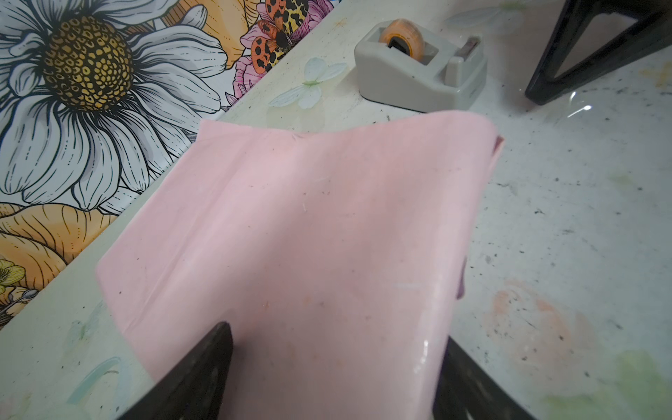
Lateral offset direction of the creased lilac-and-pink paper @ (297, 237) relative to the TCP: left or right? Left.
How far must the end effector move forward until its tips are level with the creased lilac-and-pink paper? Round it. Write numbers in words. Three centimetres.
